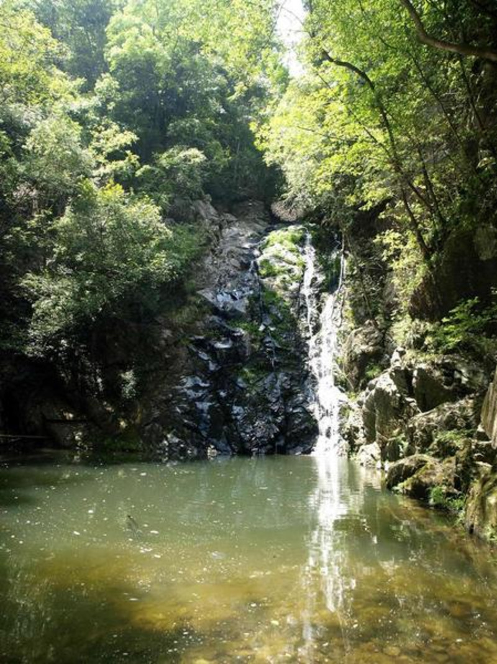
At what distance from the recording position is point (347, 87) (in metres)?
11.6

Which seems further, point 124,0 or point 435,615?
point 124,0

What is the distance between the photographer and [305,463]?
1399 centimetres

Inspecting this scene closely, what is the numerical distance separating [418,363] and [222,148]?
2109 cm

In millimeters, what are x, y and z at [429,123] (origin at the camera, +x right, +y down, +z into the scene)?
(4251, -4900, 11359)

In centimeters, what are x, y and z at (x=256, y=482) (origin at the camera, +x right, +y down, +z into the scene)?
(18, 345, 1105)

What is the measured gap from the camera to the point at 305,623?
4.10 m

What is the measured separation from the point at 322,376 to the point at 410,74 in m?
10.6

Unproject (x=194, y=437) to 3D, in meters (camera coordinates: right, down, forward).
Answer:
(-1.85, 3.60, 16.48)

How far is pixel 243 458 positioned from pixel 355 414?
3.92 meters

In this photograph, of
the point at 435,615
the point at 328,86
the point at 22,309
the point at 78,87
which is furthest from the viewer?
the point at 78,87

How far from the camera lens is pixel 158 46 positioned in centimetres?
2592

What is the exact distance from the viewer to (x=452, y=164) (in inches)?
454

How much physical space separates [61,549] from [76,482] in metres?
4.87

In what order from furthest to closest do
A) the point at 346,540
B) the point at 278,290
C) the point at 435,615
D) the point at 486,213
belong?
the point at 278,290 > the point at 486,213 > the point at 346,540 > the point at 435,615

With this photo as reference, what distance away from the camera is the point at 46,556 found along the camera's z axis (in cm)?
575

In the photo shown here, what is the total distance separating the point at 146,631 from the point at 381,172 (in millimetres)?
12490

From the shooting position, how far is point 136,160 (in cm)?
2350

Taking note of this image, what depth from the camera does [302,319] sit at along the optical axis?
66.2 ft

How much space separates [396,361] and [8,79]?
1836 cm

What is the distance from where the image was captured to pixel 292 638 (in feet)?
12.6

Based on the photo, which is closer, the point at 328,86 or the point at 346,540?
the point at 346,540
